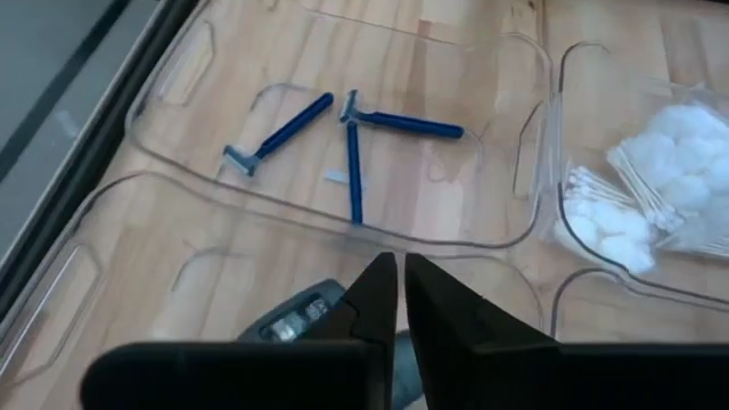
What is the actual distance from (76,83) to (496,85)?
1592 mm

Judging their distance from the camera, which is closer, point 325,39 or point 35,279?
point 35,279

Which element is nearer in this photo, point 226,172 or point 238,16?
point 226,172

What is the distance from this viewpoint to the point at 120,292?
0.908ft

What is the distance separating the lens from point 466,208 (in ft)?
1.055

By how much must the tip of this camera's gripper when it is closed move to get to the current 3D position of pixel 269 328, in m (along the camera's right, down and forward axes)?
(-0.074, 0.059, 0.129)

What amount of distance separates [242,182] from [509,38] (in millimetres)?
327

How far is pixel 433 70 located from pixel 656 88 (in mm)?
239

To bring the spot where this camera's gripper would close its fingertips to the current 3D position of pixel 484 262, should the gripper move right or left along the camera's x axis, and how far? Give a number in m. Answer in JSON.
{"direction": "right", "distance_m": 0.086}

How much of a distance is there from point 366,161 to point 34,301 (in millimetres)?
276

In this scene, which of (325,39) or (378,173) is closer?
(378,173)

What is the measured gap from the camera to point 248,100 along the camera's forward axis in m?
0.356

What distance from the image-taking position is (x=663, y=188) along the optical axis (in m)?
0.283

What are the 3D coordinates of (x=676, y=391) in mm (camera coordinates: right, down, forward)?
(29, 17, 35)

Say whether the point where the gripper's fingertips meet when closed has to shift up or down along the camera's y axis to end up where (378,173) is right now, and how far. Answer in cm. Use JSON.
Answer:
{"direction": "up", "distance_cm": 5.0}

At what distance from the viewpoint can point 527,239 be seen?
312 mm

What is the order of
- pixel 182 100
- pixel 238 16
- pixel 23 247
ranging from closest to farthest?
pixel 23 247 < pixel 182 100 < pixel 238 16

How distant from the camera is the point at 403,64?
38.5 cm

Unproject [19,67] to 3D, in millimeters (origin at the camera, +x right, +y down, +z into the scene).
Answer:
(-1304, -529, 1373)

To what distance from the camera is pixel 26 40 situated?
142.7 cm

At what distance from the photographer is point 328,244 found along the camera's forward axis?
0.994 feet

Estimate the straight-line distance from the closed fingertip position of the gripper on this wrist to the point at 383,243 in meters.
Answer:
0.196

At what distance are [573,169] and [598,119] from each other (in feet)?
0.251

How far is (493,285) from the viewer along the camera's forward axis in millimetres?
295

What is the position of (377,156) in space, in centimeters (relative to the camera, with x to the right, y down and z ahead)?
(0.9, -4.8, 33.9)

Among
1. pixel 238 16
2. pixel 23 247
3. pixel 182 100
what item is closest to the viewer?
pixel 23 247

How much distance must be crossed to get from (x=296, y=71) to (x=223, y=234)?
0.182 m
